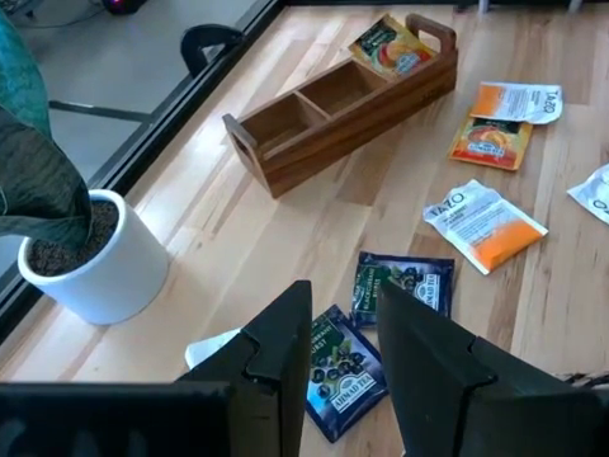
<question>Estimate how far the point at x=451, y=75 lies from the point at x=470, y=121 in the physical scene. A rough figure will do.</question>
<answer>6 cm</answer>
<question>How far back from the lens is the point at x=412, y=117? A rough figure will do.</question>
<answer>44 cm</answer>
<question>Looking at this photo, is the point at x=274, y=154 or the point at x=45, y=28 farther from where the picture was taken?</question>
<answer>the point at x=45, y=28</answer>
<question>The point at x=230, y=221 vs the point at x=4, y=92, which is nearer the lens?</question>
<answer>the point at x=4, y=92</answer>
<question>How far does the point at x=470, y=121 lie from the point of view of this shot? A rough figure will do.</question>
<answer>42 cm</answer>
